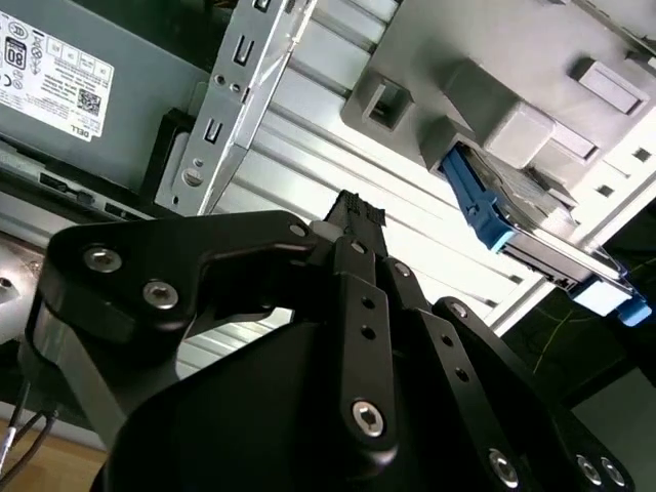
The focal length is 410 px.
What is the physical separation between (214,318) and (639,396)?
6.530 feet

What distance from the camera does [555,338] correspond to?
61.23 inches

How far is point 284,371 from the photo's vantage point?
0.07 metres

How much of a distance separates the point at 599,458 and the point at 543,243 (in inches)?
6.41

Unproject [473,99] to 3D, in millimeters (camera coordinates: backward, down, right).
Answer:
(-252, -90, 92)

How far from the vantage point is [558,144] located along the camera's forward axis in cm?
33.2

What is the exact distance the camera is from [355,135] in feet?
1.16

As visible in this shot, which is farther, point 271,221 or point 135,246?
point 271,221

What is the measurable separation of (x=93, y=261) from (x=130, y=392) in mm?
24

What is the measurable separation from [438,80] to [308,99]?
0.11 meters

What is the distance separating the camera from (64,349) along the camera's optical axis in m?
0.07

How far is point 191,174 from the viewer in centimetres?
19.5

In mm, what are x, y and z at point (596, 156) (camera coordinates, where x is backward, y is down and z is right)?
(-344, -75, 231)

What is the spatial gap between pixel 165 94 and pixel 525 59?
0.27 metres

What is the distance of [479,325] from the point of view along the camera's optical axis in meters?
0.12

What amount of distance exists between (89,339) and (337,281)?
5.3 centimetres

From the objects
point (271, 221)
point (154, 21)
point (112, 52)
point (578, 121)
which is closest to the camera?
point (271, 221)

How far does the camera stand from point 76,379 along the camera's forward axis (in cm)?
7.1

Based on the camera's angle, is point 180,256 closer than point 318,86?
Yes

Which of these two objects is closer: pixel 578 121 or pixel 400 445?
pixel 400 445

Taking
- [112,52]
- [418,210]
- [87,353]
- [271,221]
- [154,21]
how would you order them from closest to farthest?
[87,353], [271,221], [112,52], [154,21], [418,210]

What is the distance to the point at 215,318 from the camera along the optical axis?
99 millimetres

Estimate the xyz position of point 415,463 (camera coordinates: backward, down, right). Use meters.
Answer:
(-0.068, 0.037, 0.015)
